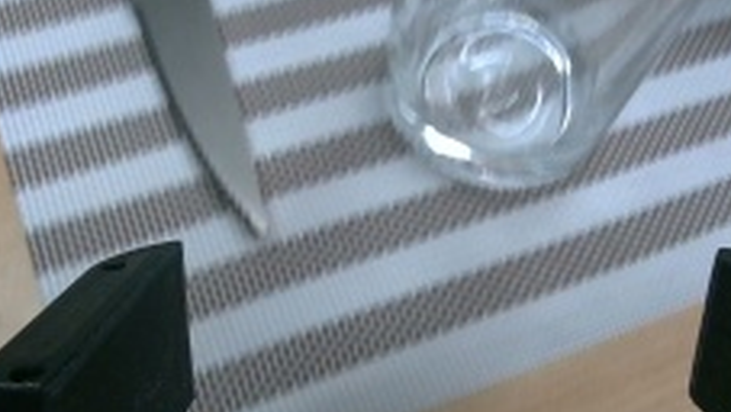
Locate the knife with one point. (188, 59)
Depth estimate for the spot at (159, 397), please. Measure in centimetres. Write numbers in words. nine centimetres
is the spot at (523, 291) further away than 10 centimetres from cam
Return a boolean. true
